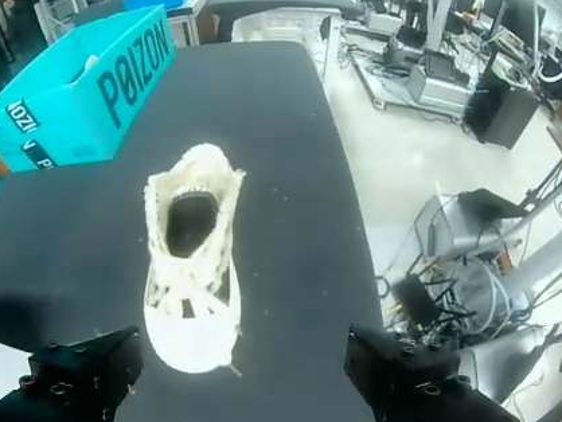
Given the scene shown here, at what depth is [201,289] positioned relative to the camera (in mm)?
220

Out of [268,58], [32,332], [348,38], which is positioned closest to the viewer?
[32,332]

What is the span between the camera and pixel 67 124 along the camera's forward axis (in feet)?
1.07

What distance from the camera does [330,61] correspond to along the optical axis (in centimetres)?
131.1

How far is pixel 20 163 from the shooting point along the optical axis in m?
0.38

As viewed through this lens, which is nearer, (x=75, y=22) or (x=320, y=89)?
(x=320, y=89)

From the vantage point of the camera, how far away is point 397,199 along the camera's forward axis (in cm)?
131.1

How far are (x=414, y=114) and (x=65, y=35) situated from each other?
1962mm

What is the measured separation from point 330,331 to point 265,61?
57.6 cm

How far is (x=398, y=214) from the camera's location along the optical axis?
126.1 centimetres

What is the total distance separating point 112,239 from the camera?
32.2 centimetres

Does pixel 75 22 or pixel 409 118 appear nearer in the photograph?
pixel 75 22

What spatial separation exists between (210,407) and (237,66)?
24.71 inches

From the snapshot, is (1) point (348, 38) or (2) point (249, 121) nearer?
(2) point (249, 121)

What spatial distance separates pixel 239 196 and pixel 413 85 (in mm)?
1857

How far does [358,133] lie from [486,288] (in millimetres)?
1083

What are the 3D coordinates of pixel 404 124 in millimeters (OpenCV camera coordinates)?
(804, -568, 1669)

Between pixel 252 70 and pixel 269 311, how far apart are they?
0.50m

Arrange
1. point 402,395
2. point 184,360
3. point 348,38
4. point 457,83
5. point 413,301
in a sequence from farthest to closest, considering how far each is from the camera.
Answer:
1. point 348,38
2. point 457,83
3. point 413,301
4. point 184,360
5. point 402,395

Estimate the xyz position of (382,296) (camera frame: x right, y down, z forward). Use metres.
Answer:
(0.374, 0.299, 0.954)

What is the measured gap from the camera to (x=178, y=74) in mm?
558

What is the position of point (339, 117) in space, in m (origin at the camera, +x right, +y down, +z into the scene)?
(0.361, -0.566, 1.638)

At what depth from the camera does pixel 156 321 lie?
0.731ft
